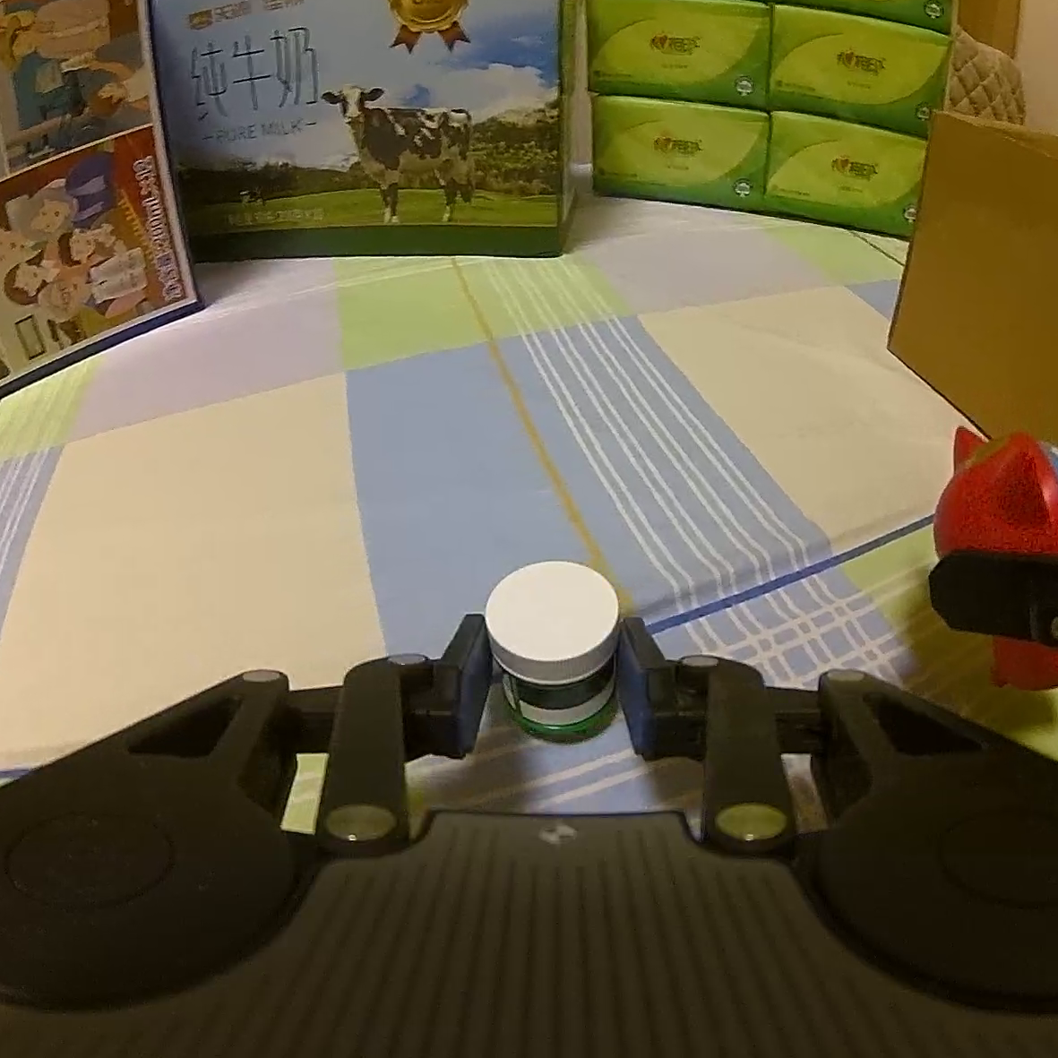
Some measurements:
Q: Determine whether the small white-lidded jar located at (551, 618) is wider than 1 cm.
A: Yes
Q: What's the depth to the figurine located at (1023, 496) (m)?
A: Around 0.121 m.
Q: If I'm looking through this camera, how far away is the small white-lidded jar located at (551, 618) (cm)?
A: 13.5 cm from the camera.
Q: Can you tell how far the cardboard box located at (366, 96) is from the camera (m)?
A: Somewhere near 0.331 m.
